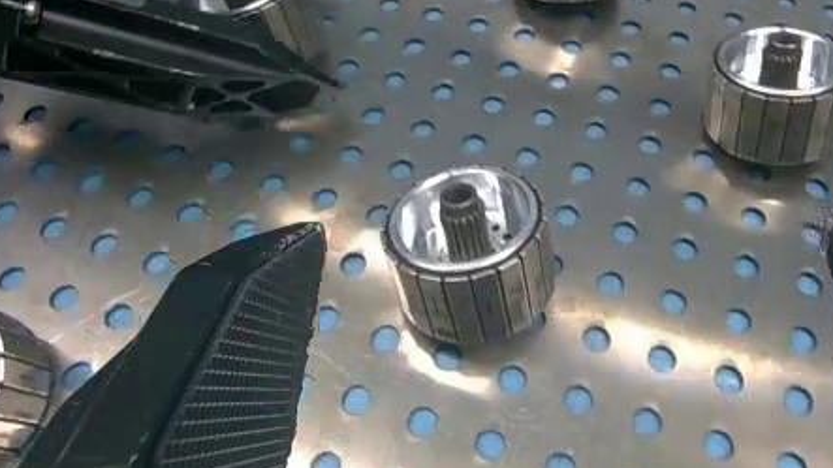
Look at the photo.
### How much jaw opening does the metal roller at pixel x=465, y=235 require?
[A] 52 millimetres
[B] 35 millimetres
B

